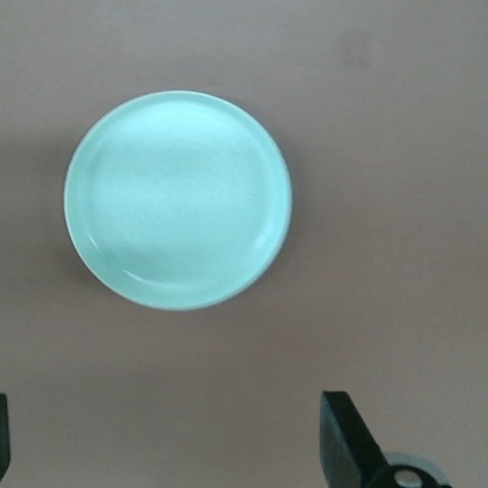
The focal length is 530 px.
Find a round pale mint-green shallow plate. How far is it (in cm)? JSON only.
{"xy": [177, 190], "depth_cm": 44.9}
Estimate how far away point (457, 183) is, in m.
0.466
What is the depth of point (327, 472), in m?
0.144
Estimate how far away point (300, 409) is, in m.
0.514
